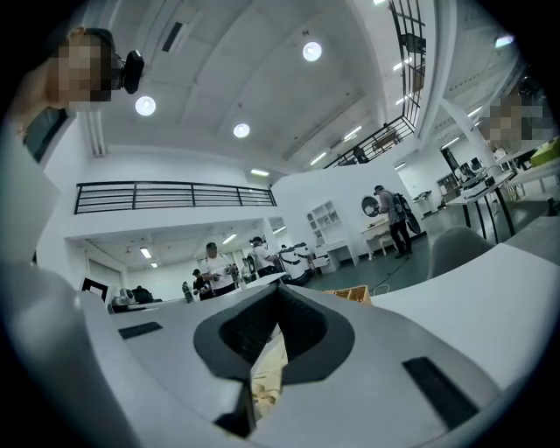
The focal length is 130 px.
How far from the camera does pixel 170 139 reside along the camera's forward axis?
3.156m

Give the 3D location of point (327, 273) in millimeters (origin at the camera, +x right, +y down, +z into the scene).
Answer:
(1332, 1474, 3402)

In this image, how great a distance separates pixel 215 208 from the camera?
344.2 centimetres

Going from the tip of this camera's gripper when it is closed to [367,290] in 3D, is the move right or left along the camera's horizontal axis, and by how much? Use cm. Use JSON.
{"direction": "right", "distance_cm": 31.8}

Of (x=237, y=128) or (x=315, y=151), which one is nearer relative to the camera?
(x=237, y=128)

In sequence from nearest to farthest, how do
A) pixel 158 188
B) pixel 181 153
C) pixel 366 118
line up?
pixel 158 188
pixel 181 153
pixel 366 118

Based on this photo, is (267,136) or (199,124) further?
(267,136)

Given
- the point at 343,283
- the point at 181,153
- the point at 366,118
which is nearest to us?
the point at 343,283

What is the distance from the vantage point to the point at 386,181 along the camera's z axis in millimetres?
2802

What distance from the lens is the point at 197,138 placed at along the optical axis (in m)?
3.869

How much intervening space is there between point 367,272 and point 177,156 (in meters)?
6.147

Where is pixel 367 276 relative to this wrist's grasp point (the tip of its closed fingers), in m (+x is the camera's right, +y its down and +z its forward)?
(1.642, 0.995, 1.963)

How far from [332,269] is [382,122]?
802.0 centimetres

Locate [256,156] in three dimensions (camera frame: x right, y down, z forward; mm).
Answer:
(-1070, -3000, 5735)

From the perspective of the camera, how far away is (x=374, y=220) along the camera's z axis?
3044 millimetres

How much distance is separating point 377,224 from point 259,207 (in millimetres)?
3605

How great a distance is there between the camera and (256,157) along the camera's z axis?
5.692 meters

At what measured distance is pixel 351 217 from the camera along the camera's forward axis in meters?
3.418

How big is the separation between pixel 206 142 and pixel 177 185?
7.254 ft

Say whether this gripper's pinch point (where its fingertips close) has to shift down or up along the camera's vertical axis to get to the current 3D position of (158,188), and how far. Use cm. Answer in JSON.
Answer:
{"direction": "up", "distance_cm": 88.2}

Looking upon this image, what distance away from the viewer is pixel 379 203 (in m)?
2.949

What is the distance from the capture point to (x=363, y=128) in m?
6.179

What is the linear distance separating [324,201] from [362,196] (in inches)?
44.66

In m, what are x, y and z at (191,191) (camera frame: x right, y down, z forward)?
(-2.522, -0.836, 3.297)

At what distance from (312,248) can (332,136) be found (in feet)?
21.463

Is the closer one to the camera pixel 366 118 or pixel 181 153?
pixel 181 153

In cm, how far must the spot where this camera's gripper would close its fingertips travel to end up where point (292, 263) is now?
355.6
